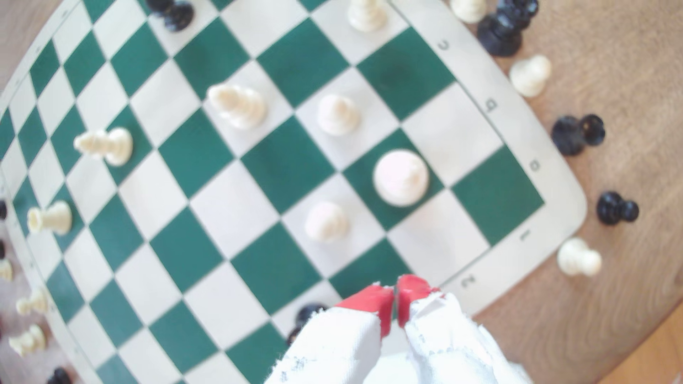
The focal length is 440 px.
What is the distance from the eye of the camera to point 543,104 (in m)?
0.197

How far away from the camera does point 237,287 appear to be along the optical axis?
0.213 meters

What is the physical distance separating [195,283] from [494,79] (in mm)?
183

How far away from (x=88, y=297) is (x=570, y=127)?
0.948ft

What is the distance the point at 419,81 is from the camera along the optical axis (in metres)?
0.198

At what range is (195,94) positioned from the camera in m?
0.204

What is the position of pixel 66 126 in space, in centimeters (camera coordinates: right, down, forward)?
(-18.2, -4.7, 21.0)

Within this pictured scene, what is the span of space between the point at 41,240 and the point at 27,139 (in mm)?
72

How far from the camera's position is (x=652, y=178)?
0.642 feet

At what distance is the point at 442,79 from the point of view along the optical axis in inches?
7.79

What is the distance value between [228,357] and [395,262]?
10.5 cm

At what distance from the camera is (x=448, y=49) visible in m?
0.196

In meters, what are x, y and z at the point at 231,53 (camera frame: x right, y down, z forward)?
(-0.064, -0.074, 0.201)

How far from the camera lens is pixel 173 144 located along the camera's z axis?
0.207 m

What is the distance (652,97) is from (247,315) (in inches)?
10.18

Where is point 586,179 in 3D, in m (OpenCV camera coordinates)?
(0.117, -0.011, 0.199)

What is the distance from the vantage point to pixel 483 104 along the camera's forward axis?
0.649 feet

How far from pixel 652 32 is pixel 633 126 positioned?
0.069m
